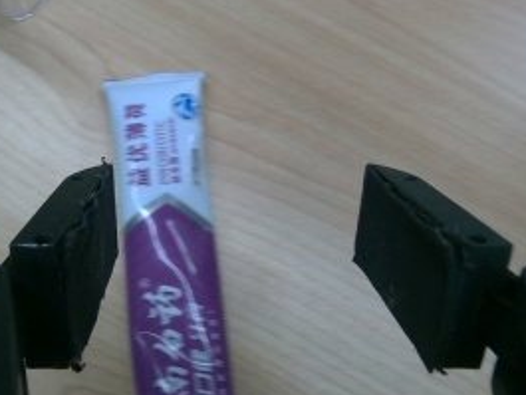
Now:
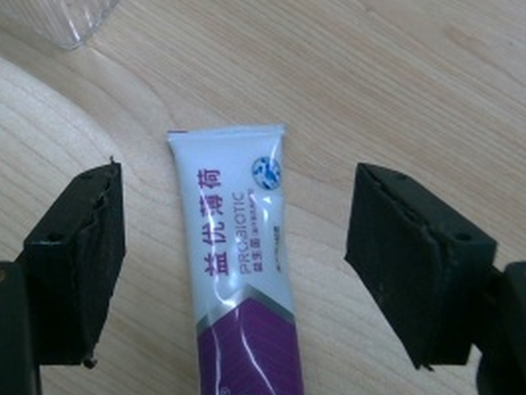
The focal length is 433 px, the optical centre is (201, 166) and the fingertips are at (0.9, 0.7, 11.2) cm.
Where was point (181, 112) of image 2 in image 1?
[116, 66]
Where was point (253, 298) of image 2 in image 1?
[171, 205]
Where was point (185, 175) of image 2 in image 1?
[114, 110]
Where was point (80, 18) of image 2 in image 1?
out of view
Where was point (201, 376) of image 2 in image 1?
[127, 276]
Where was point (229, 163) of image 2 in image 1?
[152, 99]
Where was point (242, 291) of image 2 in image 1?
[161, 199]
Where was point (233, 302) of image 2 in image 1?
[153, 207]
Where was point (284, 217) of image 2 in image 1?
[205, 145]
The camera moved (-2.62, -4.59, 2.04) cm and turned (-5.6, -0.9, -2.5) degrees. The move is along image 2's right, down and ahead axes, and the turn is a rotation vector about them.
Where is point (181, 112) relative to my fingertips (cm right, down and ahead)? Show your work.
In image 1: (116, 66)
Lens distortion: small
Without the rotation = (116, 66) rotated by (5.6, 0.9, 2.5) degrees = (126, 17)
Parallax in y = 17 - 112 = -95 px
Pixels from centre = 17 - 166 = -149 px
Depth = (focal length * move down - pixels from centre * move ahead) / parallax = (433 * (-4.59) - (-149) * 2.04) / (-95) = (-1987.47 - (-303.96)) / (-95) = -1683.51 / (-95) = 17.7 cm
Right of the camera = (x - centre x) * depth / focal length = (181 - 201) * 17.7 / 433 = -0.8 cm
Down from the camera = (y - centre y) * depth / focal length = (112 - 166) * 17.7 / 433 = -2.2 cm
From the fingertips = (right, down, depth) - fingertips = (-0.8, -2.2, 17.7) - (0.9, 0.7, 11.2) = (-1.7, -2.9, 6.5) cm
Between the fingers? no
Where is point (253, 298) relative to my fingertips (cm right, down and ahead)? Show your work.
In image 1: (171, 205)
Lens distortion: small
Without the rotation = (171, 205) rotated by (5.6, 0.9, 2.5) degrees = (177, 161)
Parallax in y = 161 - 298 = -137 px
Pixels from centre = 161 - 166 = -5 px
Depth = (focal length * move down - pixels from centre * move ahead) / parallax = (433 * (-4.59) - (-5) * 2.04) / (-137) = (-1987.47 - (-10.2)) / (-137) = -1977.27 / (-137) = 14.4 cm
Right of the camera = (x - centre x) * depth / focal length = (253 - 201) * 14.4 / 433 = 1.7 cm
Down from the camera = (y - centre y) * depth / focal length = (298 - 166) * 14.4 / 433 = 4.4 cm
From the fingertips = (right, down, depth) - fingertips = (1.7, 4.4, 14.4) - (0.9, 0.7, 11.2) = (0.8, 3.7, 3.2) cm
Between the fingers? no
